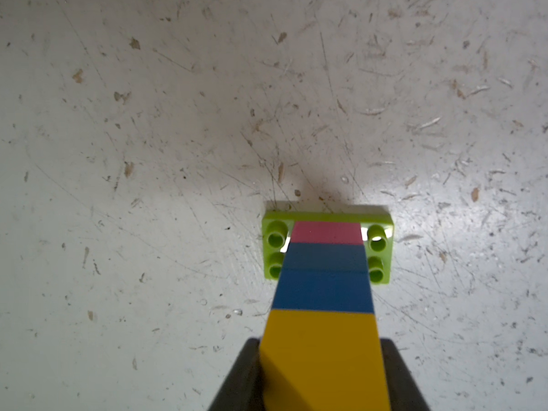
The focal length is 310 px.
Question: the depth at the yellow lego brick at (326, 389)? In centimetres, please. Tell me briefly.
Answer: About 6.8cm.

